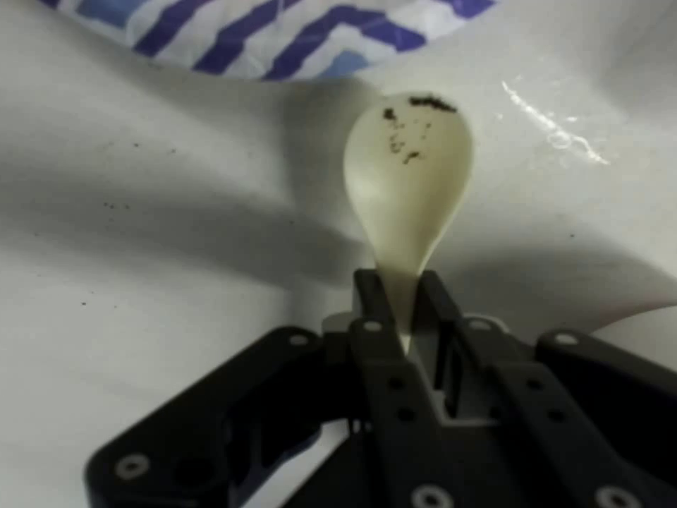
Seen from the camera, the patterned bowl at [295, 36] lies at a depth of 0.10 m.
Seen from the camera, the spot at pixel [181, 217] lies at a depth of 0.17 m.
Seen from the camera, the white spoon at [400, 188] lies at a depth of 0.15 m.
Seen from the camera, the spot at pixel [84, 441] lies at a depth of 0.25 m.
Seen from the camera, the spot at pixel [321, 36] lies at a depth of 0.10 m.
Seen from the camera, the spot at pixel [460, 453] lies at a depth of 0.09 m.
